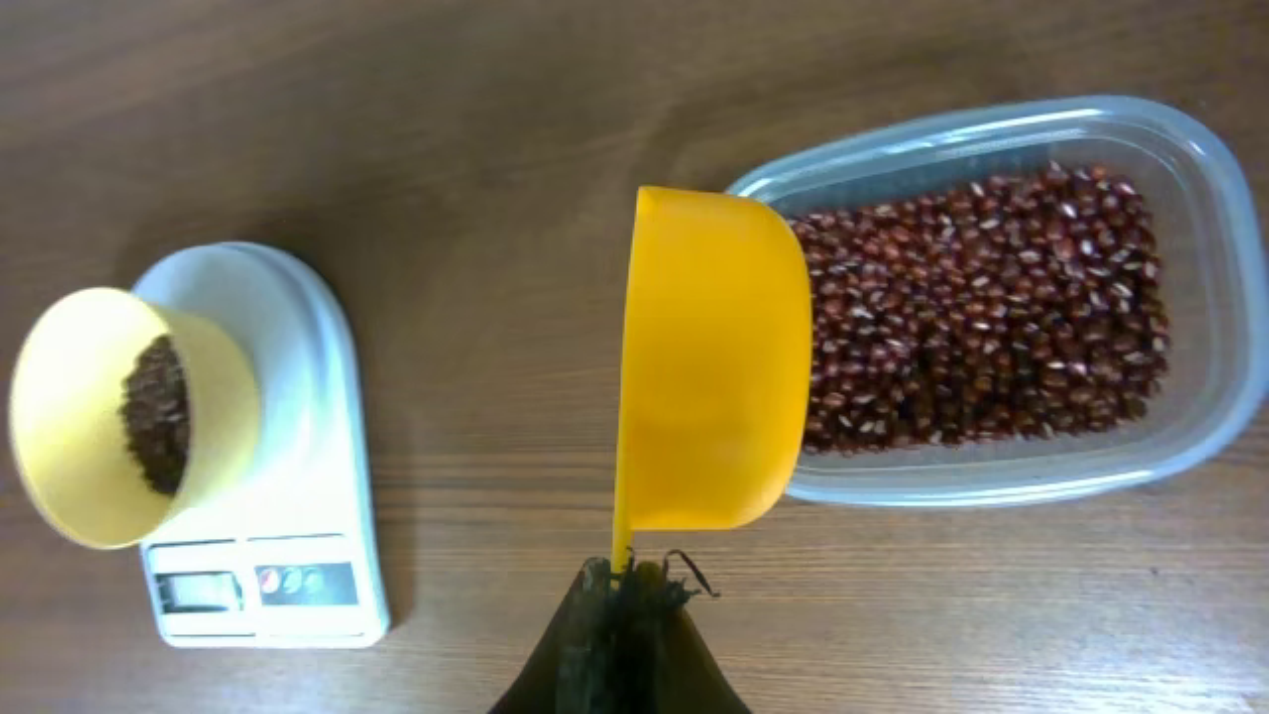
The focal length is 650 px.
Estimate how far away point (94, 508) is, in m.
0.312
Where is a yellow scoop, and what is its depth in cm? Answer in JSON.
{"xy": [716, 350], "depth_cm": 9.5}
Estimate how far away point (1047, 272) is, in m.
0.219
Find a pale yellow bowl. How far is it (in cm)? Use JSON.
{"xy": [94, 498], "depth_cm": 31.6}
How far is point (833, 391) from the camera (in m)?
0.238
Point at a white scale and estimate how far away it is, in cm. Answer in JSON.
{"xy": [262, 562], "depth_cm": 34.3}
